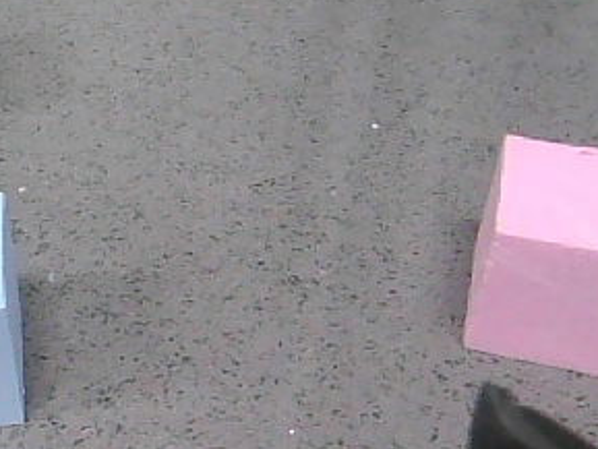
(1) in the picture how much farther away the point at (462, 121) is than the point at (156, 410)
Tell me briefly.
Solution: Estimated 0.152 meters.
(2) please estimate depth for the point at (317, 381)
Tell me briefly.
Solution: Around 0.381 meters.
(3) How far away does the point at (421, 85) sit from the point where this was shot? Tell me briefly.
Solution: Its depth is about 0.538 meters.
